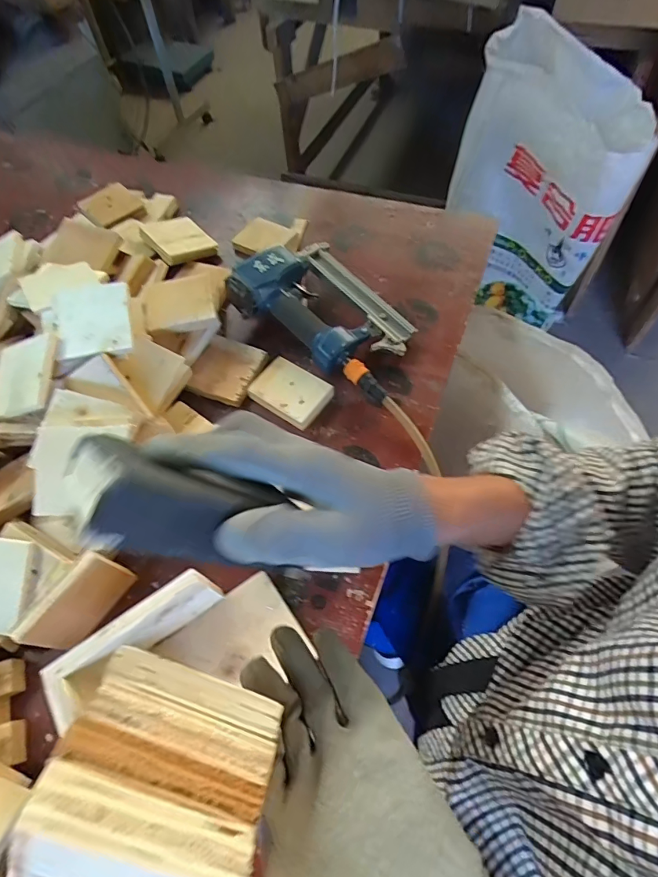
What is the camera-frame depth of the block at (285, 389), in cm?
58.3
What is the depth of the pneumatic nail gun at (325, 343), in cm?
60.3
